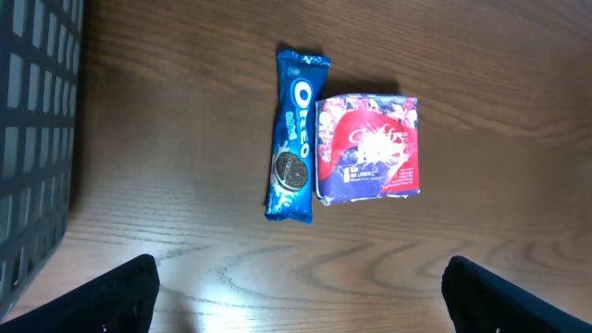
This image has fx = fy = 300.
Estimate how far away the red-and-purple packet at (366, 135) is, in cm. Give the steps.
Actual span ≈ 11.9 cm
Endpoints: (366, 95), (368, 198)
Span in pixels = √((368 − 366)² + (198 − 95)²) = 103 px
Depth = focal length × actual span / span in pixels = 300 × 11.9 / 103 = 34.7 cm
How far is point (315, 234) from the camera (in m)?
0.40
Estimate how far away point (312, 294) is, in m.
0.40
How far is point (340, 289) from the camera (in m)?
0.42
